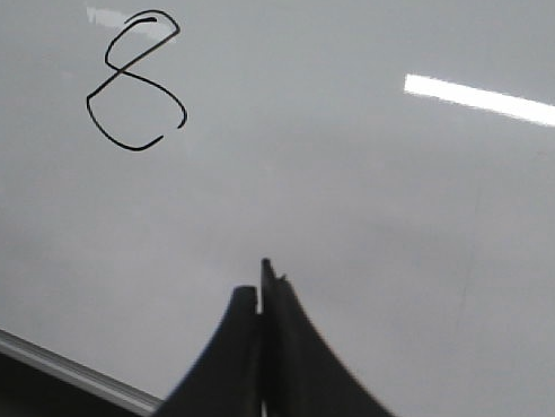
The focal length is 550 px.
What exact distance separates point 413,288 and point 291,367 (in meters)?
0.289

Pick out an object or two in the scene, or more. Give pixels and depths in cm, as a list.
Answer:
- board [438, 210]: 34.8 cm

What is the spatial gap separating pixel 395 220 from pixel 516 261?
0.072 metres

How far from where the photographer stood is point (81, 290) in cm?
43.3

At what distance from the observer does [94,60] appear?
0.401 m

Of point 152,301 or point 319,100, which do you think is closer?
point 319,100

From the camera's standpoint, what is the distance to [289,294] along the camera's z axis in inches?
4.26

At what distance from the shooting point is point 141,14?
1.265ft

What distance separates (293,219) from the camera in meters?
0.374

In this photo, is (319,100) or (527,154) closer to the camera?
(527,154)

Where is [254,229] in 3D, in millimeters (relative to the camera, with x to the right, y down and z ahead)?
(-16, 15, 383)

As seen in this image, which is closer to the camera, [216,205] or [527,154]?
[527,154]

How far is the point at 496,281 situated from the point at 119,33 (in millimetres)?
303

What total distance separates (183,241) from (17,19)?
214 millimetres

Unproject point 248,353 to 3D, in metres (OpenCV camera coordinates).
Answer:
(-0.004, 0.022, 0.087)

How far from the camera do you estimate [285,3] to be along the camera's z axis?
14.02 inches

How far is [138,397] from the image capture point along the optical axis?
0.434 meters

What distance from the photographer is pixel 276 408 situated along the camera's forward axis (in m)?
0.087
